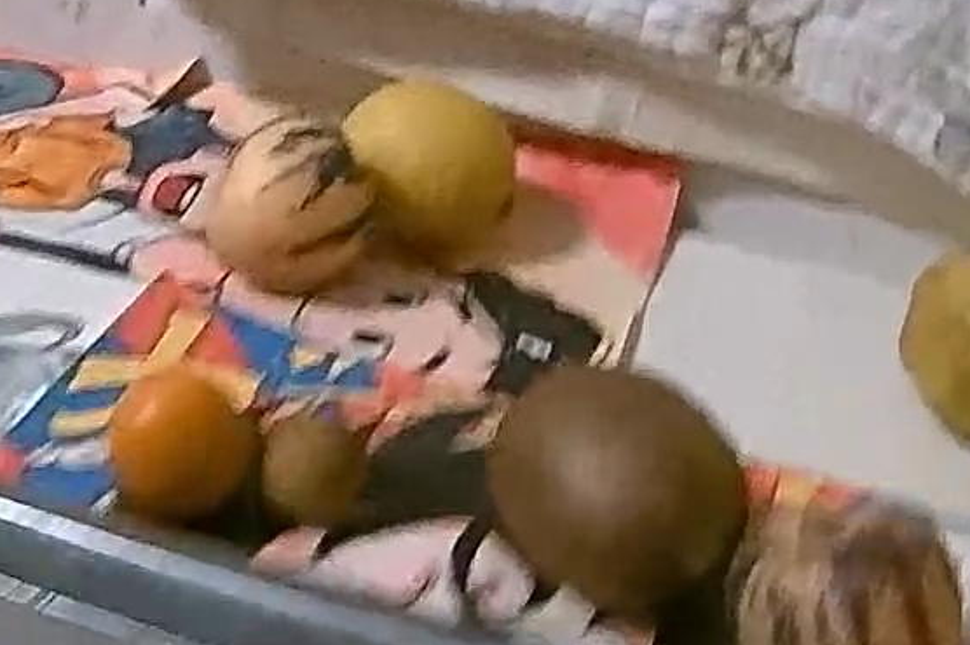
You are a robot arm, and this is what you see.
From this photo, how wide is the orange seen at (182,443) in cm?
3.4
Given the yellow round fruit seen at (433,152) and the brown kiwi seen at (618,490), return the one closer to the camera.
brown kiwi
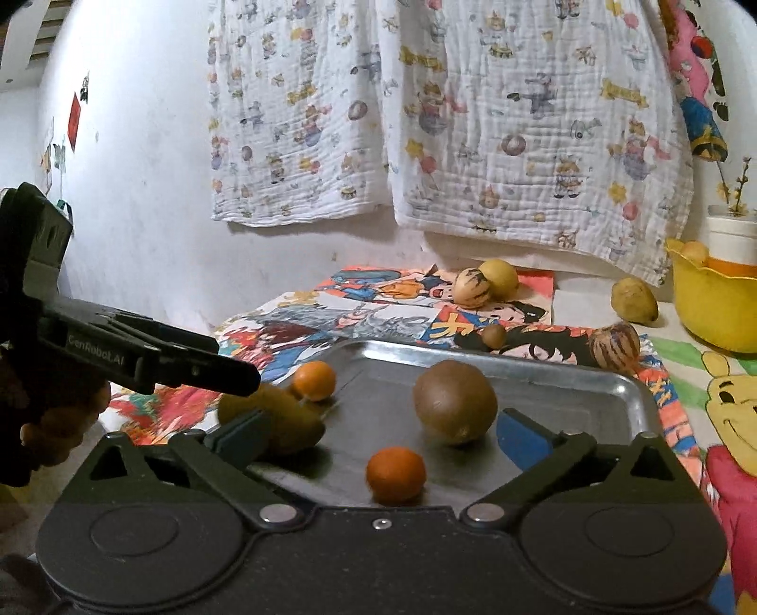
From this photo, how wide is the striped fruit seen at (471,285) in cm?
4.8
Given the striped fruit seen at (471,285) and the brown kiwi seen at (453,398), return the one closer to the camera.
brown kiwi
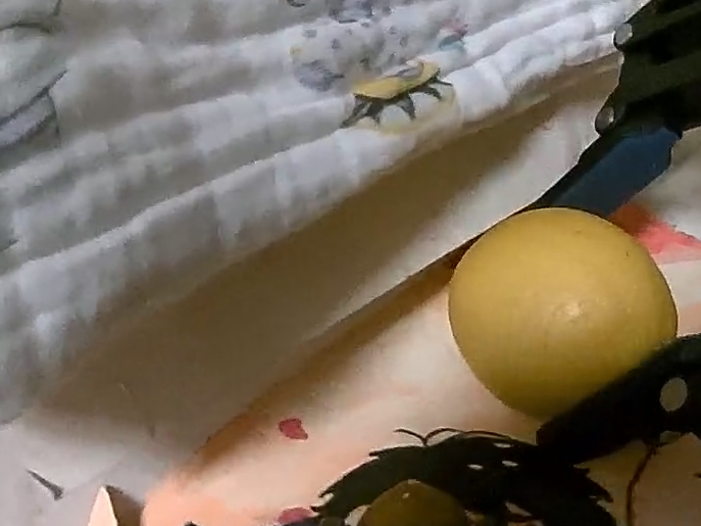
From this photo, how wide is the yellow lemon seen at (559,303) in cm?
5.3
